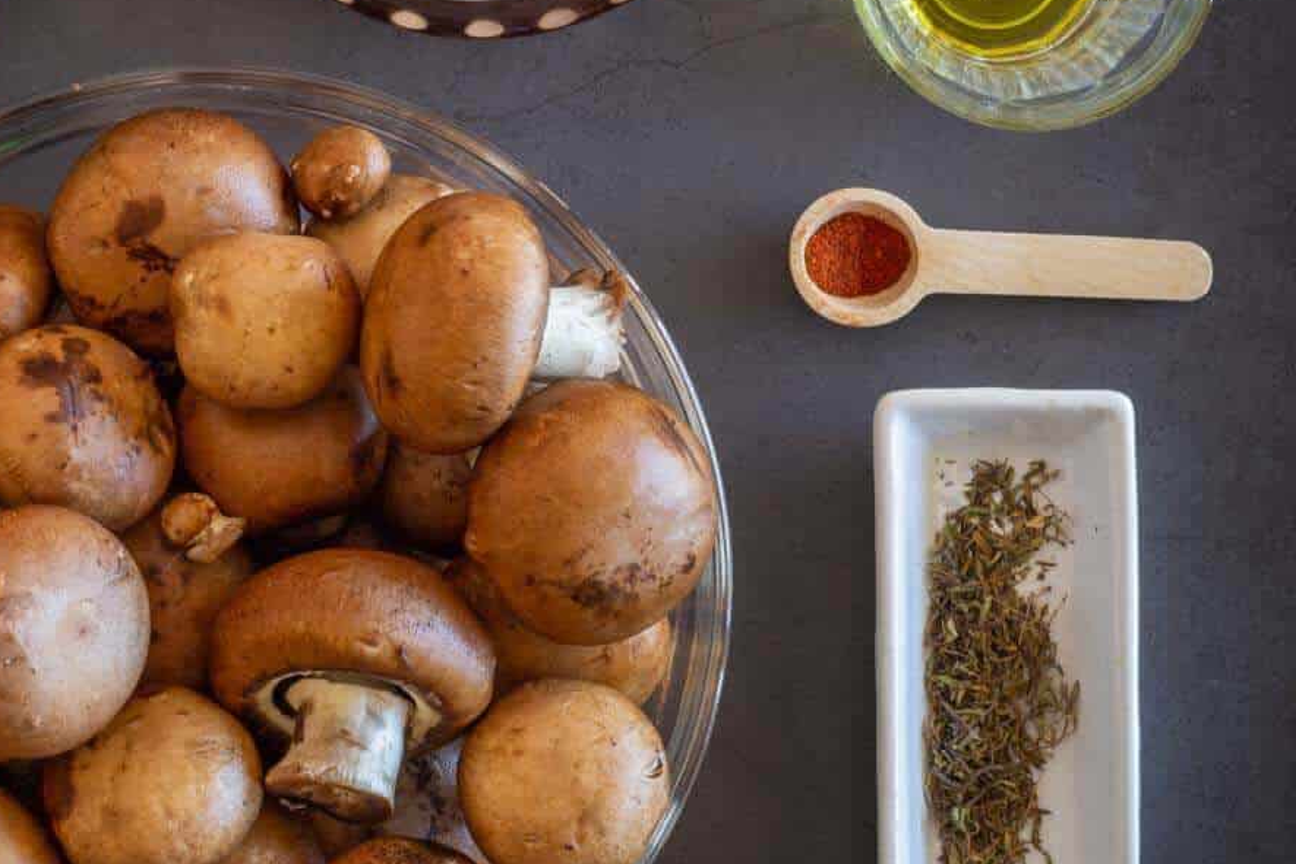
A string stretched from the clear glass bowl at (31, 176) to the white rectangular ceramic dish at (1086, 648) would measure 23 cm.
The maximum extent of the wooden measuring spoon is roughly 8 cm.
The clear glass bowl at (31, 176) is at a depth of 57 cm.
